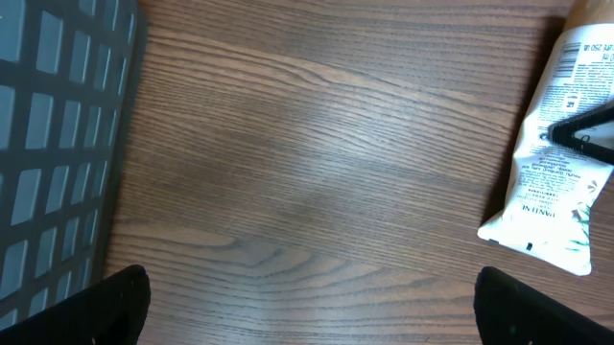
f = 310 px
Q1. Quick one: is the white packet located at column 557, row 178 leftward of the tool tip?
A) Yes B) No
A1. B) No

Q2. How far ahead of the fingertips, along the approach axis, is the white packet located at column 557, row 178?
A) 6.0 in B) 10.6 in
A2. A) 6.0 in

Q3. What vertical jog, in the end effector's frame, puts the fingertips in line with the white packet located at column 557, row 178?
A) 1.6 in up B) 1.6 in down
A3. B) 1.6 in down

